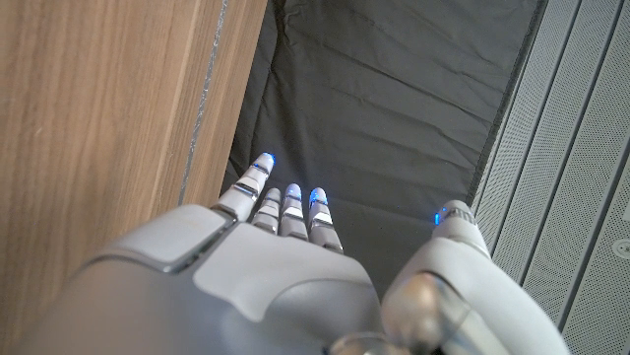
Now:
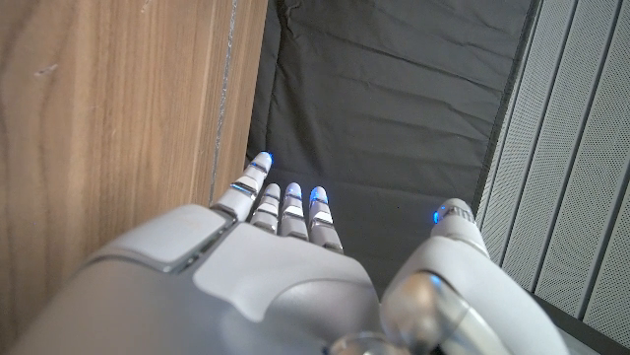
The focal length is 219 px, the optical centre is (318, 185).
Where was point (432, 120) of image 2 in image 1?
[422, 143]
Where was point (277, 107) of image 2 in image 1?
[266, 113]
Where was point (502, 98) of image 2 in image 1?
[491, 129]
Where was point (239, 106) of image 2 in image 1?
[224, 108]
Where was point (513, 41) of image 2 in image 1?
[504, 76]
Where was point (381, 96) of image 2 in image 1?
[373, 113]
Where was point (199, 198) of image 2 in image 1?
[164, 204]
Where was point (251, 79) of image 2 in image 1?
[241, 81]
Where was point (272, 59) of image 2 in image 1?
[265, 64]
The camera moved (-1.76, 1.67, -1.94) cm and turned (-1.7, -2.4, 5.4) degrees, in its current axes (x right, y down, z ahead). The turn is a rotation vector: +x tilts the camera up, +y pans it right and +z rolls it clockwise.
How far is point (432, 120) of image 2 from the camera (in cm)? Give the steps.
Match in image 1: (422, 143)
Lens distortion: small
With the camera's turn undone = (422, 143) rotated by (1.7, 2.4, -5.4) degrees = (429, 125)
Disparity in y = 125 − 120 = 5 px, too small to triangulate
Depth by eye ≈ 69.4 cm
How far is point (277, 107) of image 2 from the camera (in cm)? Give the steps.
Match in image 1: (266, 113)
Lens distortion: small, but non-square pixels can throw off triangulation
Depth by eye ≈ 62.8 cm
